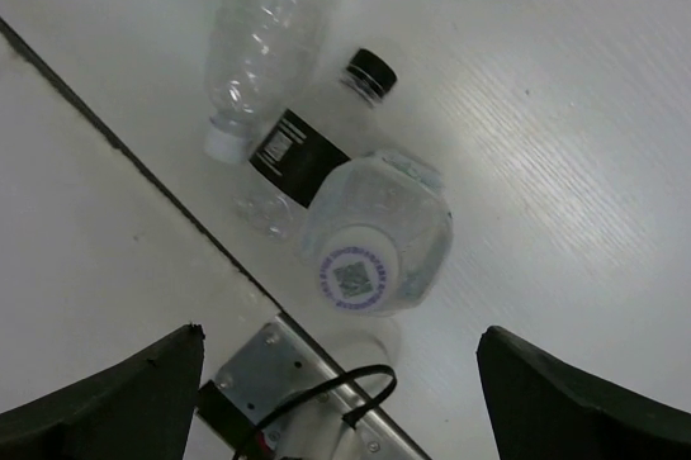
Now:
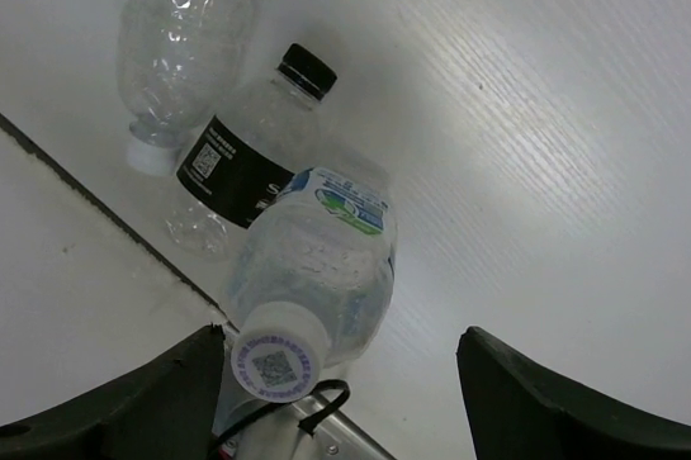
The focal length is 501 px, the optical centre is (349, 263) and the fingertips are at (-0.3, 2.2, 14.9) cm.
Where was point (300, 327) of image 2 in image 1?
[378, 242]
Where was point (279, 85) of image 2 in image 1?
[346, 84]
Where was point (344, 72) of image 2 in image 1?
[402, 77]
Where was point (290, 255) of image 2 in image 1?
[366, 196]
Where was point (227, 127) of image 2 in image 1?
[299, 116]
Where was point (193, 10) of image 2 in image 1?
[278, 13]
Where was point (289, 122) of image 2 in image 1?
[354, 114]
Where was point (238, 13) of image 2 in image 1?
[315, 17]
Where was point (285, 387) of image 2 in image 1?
[362, 298]
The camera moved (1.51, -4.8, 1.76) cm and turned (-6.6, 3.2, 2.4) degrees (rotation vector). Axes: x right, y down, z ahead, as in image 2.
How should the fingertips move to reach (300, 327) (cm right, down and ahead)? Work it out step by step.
Same point in image 1: (378, 242)
Lens distortion: small
Without the rotation = (378, 242) rotated by (6.6, -3.2, -2.4) degrees = (348, 183)
Parallax in y = 183 − 327 = -144 px
Pixels from centre = 183 − 263 = -80 px
Depth = (focal length × move down − pixels from centre × move ahead) ÷ parallax = (501 × (-4.8) − (-80) × 1.76) ÷ (-144) = (-2404.8 − (-140.8)) ÷ (-144) = -2264 ÷ (-144) = 15.7 cm
Right of the camera = (x − centre x) × depth ÷ focal length = (300 − 349) × 15.7 ÷ 501 = -1.5 cm
Down from the camera = (y − centre y) × depth ÷ focal length = (327 − 263) × 15.7 ÷ 501 = 2.0 cm
Offset = (right, down, depth) − fingertips = (-1.5, 2.0, 15.7) − (-0.3, 2.2, 14.9) = (-1.2, -0.2, 0.8) cm
Is that point where the fingertips would close? maybe
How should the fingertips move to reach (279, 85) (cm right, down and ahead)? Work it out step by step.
Same point in image 1: (346, 84)
Lens distortion: small
Without the rotation = (346, 84) rotated by (6.6, -3.2, -2.4) degrees = (308, 16)
Parallax in y = 16 − 85 = -69 px
Pixels from centre = 16 − 263 = -247 px
Depth = (focal length × move down − pixels from centre × move ahead) ÷ parallax = (501 × (-4.8) − (-247) × 1.76) ÷ (-69) = (-2404.8 − (-434.72)) ÷ (-69) = -1970.08 ÷ (-69) = 28.6 cm
Right of the camera = (x − centre x) × depth ÷ focal length = (279 − 349) × 28.6 ÷ 501 = -4.0 cm
Down from the camera = (y − centre y) × depth ÷ focal length = (85 − 263) × 28.6 ÷ 501 = -10.2 cm
Offset = (right, down, depth) − fingertips = (-4.0, -10.2, 28.6) − (-0.3, 2.2, 14.9) = (-3.7, -12.4, 13.7) cm
Is that point where the fingertips would close? no
